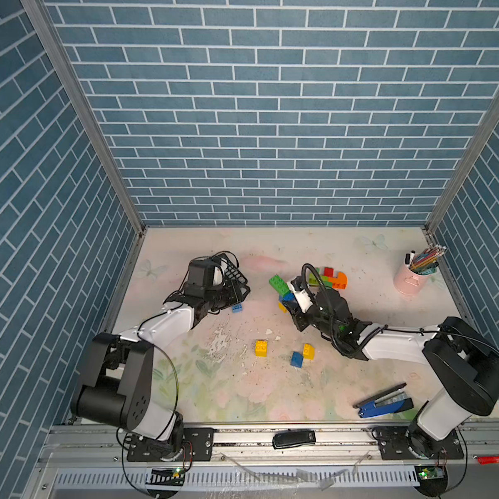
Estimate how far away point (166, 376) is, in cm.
86.1
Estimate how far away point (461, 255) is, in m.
1.093
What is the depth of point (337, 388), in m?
0.845
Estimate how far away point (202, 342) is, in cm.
92.7
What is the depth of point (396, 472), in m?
0.722
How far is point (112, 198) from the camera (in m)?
1.079
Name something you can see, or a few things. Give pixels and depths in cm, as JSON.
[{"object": "blue lego brick", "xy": [297, 359], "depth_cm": 87.3}, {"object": "yellow lego brick", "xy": [309, 353], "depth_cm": 89.1}, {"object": "blue black stapler", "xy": [384, 403], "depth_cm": 79.6}, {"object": "black usb dongle", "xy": [299, 437], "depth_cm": 73.3}, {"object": "coloured pencils bundle", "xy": [425, 263], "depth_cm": 96.8}, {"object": "yellow lego brick", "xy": [260, 349], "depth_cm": 87.6}]
